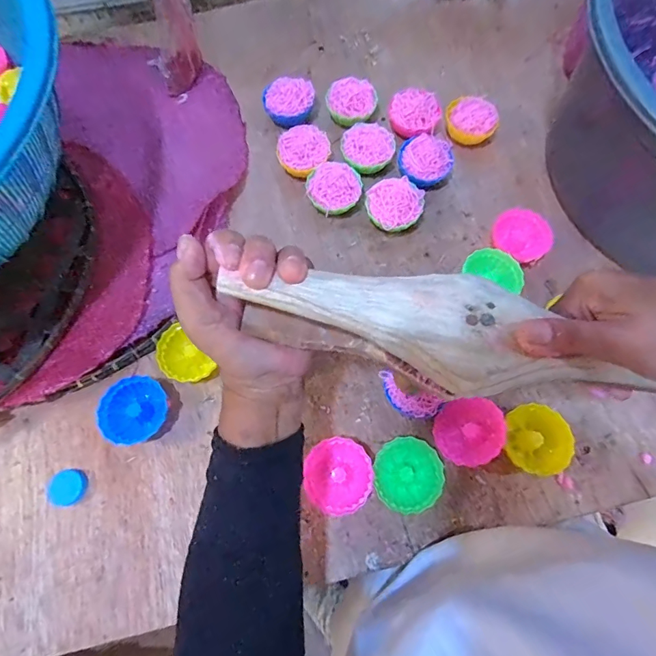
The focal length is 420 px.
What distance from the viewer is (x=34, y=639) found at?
33.9 centimetres

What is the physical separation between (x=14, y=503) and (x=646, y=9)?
2.747ft

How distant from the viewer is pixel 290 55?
55.4 cm

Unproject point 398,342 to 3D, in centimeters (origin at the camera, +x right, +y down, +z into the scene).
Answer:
(3.9, 0.8, 22.9)

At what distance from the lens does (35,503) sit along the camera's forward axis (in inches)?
14.76

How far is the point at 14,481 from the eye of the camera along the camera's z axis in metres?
0.38

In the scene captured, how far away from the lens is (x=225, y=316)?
0.26 meters

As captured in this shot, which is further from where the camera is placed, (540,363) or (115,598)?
(115,598)

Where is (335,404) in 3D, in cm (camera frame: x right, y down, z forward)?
(0.8, 7.4, 40.7)

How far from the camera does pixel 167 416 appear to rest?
0.39m

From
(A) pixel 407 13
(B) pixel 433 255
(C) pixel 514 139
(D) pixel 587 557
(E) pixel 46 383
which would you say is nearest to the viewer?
(D) pixel 587 557

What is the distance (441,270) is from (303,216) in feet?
0.55

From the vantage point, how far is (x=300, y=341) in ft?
0.87

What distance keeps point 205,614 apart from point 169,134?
0.48 metres

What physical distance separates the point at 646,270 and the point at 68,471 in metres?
0.60

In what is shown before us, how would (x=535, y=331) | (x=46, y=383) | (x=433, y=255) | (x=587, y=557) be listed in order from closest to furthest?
(x=535, y=331) < (x=587, y=557) < (x=46, y=383) < (x=433, y=255)

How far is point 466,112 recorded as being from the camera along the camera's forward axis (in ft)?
1.59

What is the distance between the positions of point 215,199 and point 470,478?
15.10 inches

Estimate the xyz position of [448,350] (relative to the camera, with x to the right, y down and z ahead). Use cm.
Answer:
(6.5, 1.2, 22.7)

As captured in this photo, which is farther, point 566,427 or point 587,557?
point 566,427

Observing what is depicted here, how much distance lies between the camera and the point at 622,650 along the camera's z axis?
19.8 cm

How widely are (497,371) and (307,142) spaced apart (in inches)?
13.91
